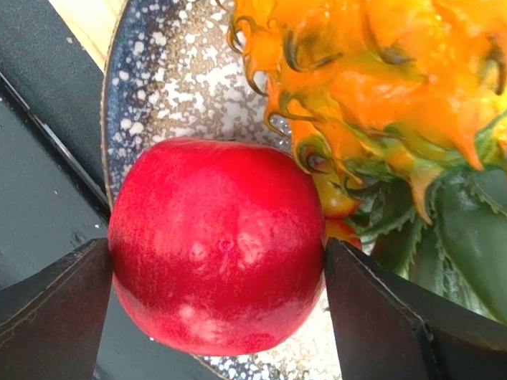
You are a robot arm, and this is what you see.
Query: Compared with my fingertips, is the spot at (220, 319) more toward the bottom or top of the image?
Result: Bottom.
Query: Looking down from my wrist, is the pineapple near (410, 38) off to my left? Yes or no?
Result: No.
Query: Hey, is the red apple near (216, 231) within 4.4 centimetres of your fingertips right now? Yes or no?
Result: Yes.
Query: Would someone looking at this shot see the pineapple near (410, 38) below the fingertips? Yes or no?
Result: No.
